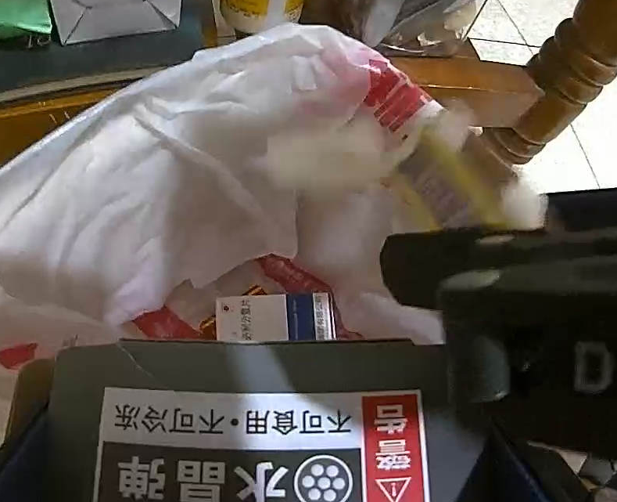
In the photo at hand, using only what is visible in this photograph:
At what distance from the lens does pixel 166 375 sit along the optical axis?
92mm

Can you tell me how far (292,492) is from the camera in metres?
0.08

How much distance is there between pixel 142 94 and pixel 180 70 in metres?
0.02

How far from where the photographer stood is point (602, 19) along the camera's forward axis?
236mm

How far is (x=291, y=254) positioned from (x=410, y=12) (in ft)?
0.55

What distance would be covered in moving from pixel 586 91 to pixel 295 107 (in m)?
0.21

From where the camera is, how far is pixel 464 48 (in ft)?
0.97

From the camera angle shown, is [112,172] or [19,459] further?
[112,172]

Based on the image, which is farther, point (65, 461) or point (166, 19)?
point (166, 19)

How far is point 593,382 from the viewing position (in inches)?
1.90

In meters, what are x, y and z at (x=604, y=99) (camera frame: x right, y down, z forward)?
(0.450, -0.227, 0.600)

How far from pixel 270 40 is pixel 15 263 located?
0.443ft

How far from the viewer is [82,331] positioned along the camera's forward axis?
0.22m

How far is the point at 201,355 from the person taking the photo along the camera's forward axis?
9.6 centimetres

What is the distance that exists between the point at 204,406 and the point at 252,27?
224mm

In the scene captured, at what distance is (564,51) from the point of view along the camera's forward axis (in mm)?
272

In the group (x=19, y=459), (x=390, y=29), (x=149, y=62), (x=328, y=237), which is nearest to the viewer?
(x=19, y=459)

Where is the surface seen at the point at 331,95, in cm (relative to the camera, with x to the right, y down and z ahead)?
(1.2, -7.2, 21.4)

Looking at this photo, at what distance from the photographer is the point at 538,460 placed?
79mm

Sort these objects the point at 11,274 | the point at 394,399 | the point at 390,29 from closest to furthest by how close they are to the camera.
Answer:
the point at 394,399, the point at 11,274, the point at 390,29

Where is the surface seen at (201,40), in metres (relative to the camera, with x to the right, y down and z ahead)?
(-0.054, -0.112, 0.232)

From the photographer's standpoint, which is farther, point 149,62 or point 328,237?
point 328,237

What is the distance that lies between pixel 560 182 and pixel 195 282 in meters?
0.43
